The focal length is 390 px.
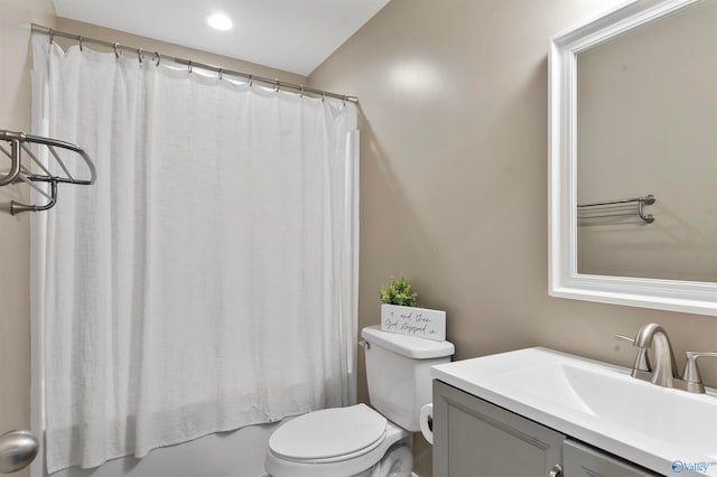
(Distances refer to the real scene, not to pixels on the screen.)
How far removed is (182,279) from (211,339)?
0.32 m

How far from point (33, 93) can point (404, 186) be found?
5.16ft

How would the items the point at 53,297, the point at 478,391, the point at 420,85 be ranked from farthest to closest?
1. the point at 420,85
2. the point at 53,297
3. the point at 478,391

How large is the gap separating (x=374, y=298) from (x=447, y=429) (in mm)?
1138

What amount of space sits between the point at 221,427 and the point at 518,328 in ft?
4.68

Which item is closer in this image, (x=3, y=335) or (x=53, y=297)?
(x=3, y=335)

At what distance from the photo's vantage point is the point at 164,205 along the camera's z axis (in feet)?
5.72

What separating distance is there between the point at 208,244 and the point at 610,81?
167cm

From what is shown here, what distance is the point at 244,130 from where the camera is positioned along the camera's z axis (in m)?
1.94

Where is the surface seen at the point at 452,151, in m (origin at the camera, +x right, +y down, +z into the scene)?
(0.39, -0.36, 1.63)

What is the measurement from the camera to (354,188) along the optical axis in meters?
2.28

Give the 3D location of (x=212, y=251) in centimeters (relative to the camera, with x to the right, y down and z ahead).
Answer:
(-69, 6, 184)

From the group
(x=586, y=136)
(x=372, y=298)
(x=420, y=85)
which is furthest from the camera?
(x=372, y=298)

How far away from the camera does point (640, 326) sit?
101 cm

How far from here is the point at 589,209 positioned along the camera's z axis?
1.14m

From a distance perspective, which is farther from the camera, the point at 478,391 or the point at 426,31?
the point at 426,31

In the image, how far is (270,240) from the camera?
6.51 feet

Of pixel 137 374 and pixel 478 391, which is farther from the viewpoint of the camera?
pixel 137 374

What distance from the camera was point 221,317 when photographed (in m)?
1.85

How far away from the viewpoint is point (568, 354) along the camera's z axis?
1158 mm

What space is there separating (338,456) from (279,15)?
7.13 feet

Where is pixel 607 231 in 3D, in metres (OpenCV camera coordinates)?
(0.71, -0.02, 1.10)

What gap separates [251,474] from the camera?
6.39 feet
